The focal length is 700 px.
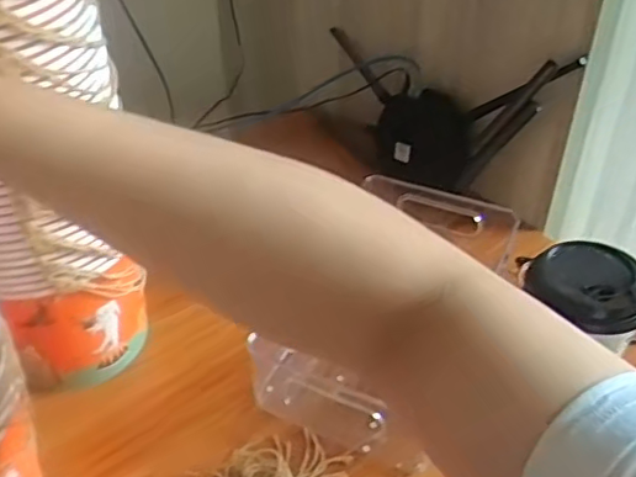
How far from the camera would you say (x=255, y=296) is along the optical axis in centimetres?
33.4

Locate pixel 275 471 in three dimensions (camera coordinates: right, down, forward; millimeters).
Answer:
(-31, 171, 514)

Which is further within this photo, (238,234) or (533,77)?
(533,77)

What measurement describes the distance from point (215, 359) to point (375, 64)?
1.326 ft

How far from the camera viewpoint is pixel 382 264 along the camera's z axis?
1.015 ft

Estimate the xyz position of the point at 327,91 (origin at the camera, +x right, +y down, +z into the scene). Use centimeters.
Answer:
(1.1, -17.9, 85.5)

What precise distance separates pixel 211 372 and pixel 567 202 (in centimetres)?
41.5

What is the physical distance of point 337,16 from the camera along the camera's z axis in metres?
0.850

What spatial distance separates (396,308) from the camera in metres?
0.310

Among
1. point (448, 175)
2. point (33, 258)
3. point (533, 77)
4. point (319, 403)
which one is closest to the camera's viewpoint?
point (33, 258)

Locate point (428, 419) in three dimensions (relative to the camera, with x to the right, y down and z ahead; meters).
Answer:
(0.049, 0.081, 0.319)

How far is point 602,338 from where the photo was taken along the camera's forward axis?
0.511m

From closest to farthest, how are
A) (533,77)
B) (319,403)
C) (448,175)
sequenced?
(319,403) → (533,77) → (448,175)

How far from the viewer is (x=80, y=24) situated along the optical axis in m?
0.429

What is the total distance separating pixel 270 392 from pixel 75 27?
12.81 inches

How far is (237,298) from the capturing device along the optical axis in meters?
0.336

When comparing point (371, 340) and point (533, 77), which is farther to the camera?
point (533, 77)

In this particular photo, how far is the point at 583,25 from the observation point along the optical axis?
0.612m

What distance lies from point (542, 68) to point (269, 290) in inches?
16.57

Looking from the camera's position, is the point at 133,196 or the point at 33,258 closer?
the point at 133,196

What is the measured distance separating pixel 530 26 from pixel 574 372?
0.435m

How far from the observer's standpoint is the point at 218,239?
0.326 m

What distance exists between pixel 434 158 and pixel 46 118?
49.1 centimetres
